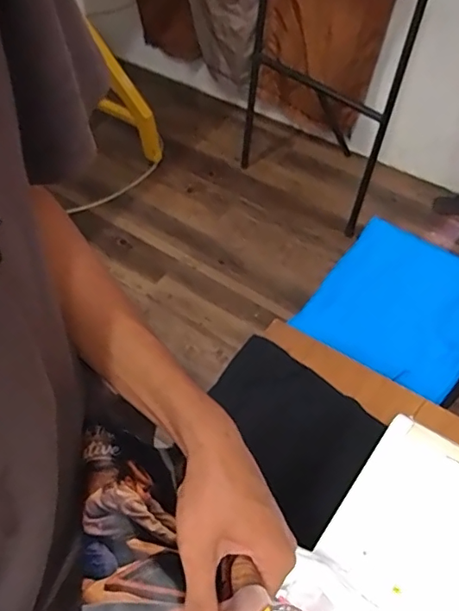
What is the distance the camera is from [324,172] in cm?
211.3

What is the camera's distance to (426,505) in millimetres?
498

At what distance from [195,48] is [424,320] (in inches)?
62.98

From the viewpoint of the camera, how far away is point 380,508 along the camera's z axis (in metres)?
0.503

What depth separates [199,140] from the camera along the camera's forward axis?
242.7 centimetres

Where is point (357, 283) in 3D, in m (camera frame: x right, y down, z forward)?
(0.298, -0.048, 1.249)

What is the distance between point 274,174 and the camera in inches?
87.14

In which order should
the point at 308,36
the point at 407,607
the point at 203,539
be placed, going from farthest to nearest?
the point at 308,36 → the point at 407,607 → the point at 203,539

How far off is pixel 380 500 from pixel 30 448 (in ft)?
1.172

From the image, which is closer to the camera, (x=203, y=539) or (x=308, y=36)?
(x=203, y=539)

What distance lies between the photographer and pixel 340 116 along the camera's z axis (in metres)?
2.064

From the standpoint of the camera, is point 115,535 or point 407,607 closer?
point 115,535

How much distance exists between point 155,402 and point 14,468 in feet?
0.343

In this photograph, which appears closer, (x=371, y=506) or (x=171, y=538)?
(x=171, y=538)

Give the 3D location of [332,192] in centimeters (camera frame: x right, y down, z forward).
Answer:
(38.4, -41.4, 203.4)

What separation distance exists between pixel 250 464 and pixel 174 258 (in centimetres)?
165.2

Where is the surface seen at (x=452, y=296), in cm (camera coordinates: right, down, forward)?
(47.1, -1.6, 113.2)

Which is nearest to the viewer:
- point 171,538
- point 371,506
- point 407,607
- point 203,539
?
point 203,539

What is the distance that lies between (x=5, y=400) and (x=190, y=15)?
2.193m

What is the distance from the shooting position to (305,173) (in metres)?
2.156

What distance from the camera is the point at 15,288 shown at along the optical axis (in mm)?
269

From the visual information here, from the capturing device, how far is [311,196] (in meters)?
2.055

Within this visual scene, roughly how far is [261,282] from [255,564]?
5.168ft
